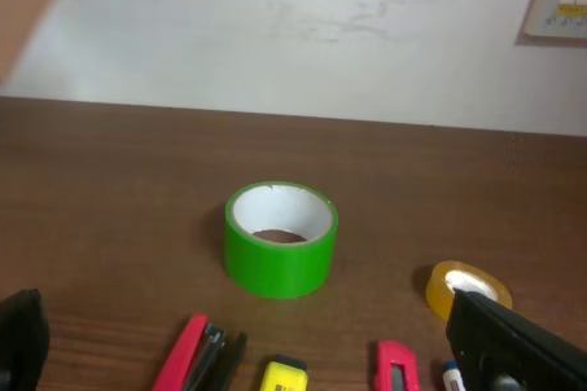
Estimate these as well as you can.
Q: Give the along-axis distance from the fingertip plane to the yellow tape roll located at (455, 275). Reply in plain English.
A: The along-axis distance from the fingertips to the yellow tape roll located at (455, 275) works out to 0.187 m.
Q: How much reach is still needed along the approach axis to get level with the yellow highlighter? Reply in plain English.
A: Moving straight along its axis, the tool tip reaches the level of the yellow highlighter after 0.108 m.
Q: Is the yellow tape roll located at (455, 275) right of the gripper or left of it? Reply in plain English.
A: The yellow tape roll located at (455, 275) is positioned to the gripper's right.
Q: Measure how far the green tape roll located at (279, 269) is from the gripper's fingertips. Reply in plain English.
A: The straight-line distance between the gripper tips and the green tape roll located at (279, 269) is 0.214 m.
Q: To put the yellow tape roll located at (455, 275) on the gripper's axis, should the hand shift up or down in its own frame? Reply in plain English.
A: To aim directly at the yellow tape roll located at (455, 275), the end effector must shift, in its own frame, down.
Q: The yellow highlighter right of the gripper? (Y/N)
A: Y
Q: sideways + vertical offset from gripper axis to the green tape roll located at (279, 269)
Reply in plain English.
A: The in-plane displacement from the gripper axis to the green tape roll located at (279, 269) amounts to 0.019 m right and 0.129 m down.
